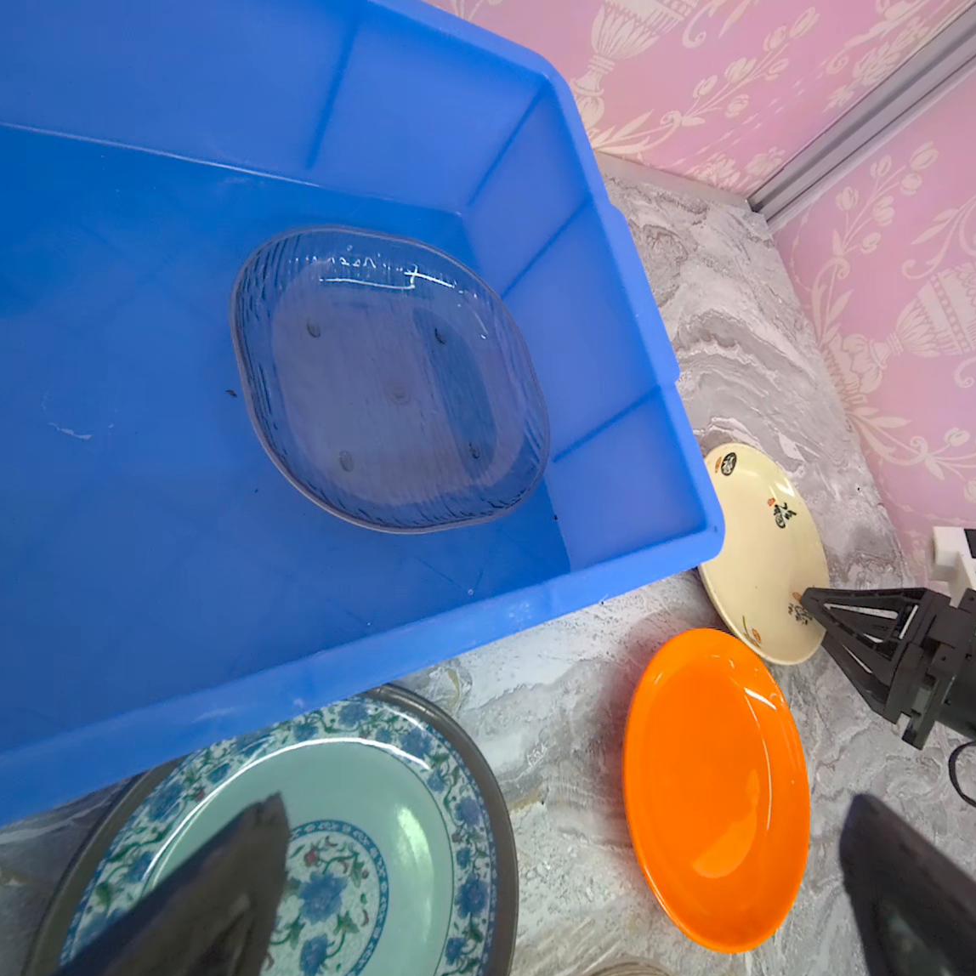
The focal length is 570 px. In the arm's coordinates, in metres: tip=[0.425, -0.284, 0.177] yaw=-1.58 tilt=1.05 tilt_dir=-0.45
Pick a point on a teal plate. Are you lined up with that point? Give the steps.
Teal plate: at (319, 883)
Going straight down, the gripper lands at: (309, 805)
Offset right in the image ~ 0.007 m
Offset up in the image ~ -0.023 m
Image right, in the arm's axes = (cos(yaw), sin(yaw)) = (cos(-1.58), sin(-1.58)) = (-0.009, -1.000)
Image up, in the arm's axes = (-sin(yaw), cos(yaw)) = (1.000, -0.009)
Move = offset right * image right + offset up * image up = 0.007 * (-0.009, -1.000) + (-0.023) * (1.000, -0.009) = (-0.023, -0.007) m
Goal = tip + move = (0.425, -0.284) + (-0.023, -0.007) = (0.402, -0.291) m
Length of the move = sqrt((-0.023)**2 + (-0.007)**2) = 0.024 m
Lined up (within 0.02 m)? 0.024 >= 0.02, so no
